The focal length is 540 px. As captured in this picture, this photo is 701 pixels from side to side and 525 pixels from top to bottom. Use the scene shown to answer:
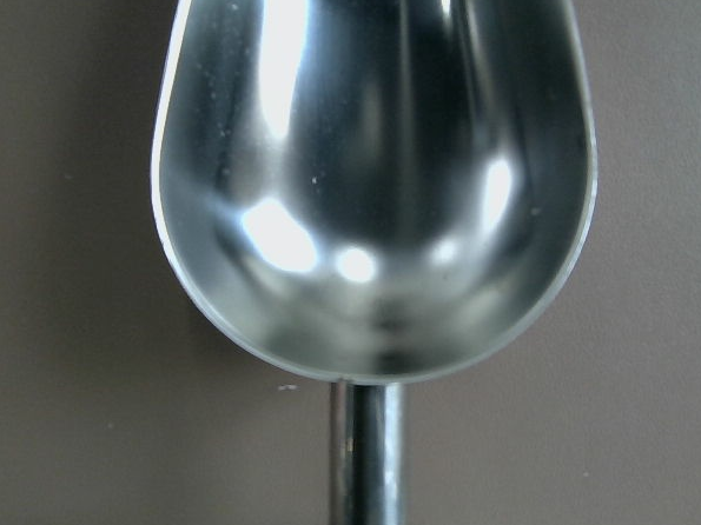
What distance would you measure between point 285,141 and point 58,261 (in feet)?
0.276

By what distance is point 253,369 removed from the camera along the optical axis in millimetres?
171

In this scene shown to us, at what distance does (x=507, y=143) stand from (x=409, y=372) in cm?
6.5

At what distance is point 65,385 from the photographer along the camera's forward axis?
6.90 inches

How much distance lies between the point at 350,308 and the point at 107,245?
0.269ft

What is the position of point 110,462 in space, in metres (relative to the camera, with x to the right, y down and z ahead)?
(-0.078, 0.065, 0.178)

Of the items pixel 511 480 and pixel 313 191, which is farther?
pixel 511 480

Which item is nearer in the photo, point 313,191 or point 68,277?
point 313,191

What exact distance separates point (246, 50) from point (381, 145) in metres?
0.042

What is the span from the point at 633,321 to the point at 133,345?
15.4 centimetres

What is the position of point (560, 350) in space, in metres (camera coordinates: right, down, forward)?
(0.064, 0.027, 0.165)

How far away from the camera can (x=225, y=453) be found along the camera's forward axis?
17.5cm

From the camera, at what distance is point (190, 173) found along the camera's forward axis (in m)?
0.134

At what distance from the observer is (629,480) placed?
169mm

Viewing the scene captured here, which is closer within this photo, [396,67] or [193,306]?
[396,67]

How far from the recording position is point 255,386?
172 mm

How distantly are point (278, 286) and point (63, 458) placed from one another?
0.104 m

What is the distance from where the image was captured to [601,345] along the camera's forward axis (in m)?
0.164

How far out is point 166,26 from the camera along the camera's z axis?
0.524 ft

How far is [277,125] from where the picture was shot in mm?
143

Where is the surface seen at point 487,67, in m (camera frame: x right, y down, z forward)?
(0.036, -0.051, 0.142)
